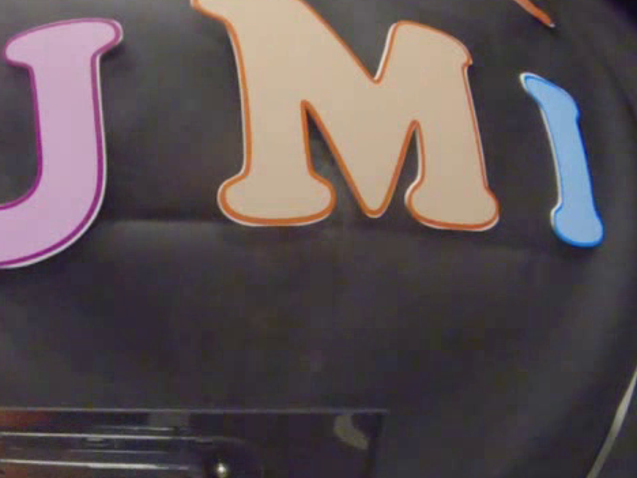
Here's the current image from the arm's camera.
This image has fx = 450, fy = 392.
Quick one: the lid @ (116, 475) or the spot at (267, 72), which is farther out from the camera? spot at (267, 72)
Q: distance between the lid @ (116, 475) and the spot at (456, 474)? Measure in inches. 19.2
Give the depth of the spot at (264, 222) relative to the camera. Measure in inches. 15.8
